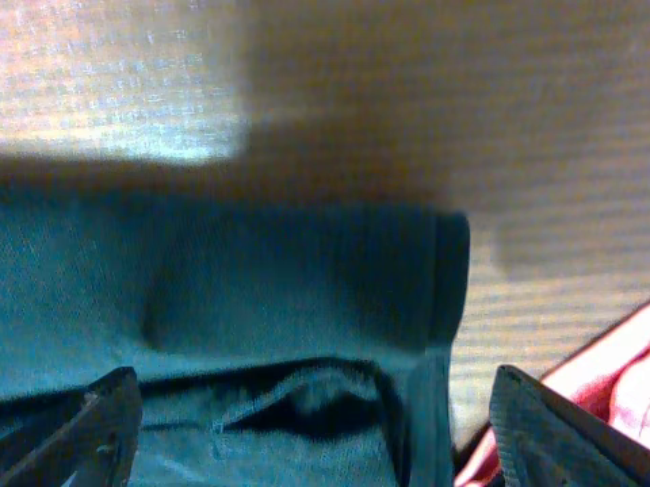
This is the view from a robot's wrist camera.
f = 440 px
Query: Please determine whether the surface at (192, 290) is closer to the camera than the surface at (471, 448). Write 1 for yes and 0 for no.
Result: 1
Query: Say the depth of the surface at (462, 229).
Result: 12 centimeters
Query: I'd like the distance from the camera to the surface at (497, 165).
Result: 11 centimeters
Query: How far away from the viewer does the surface at (183, 58) sit?
Result: 10 centimeters
Query: Find the depth of the surface at (234, 142).
Result: 11 centimeters
Query: Give me the depth of the surface at (499, 376).
Result: 9 centimeters
